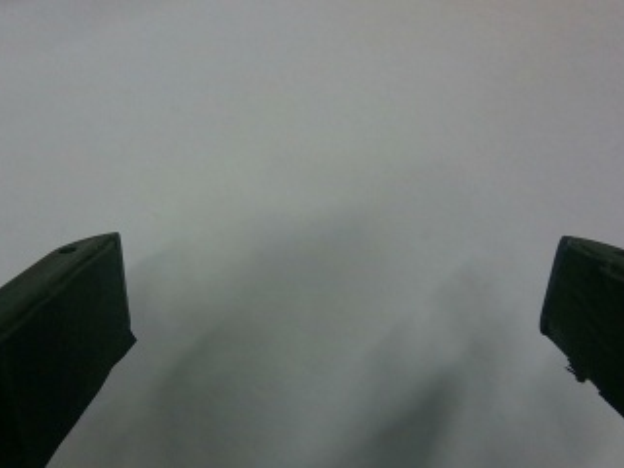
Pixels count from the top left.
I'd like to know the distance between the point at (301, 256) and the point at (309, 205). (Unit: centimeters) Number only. 2.0
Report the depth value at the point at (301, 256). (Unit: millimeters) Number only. 134
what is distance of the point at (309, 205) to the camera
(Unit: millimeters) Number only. 144
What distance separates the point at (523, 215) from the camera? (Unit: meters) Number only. 0.151
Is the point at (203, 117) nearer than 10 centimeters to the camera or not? No
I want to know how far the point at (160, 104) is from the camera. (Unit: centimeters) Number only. 16.3
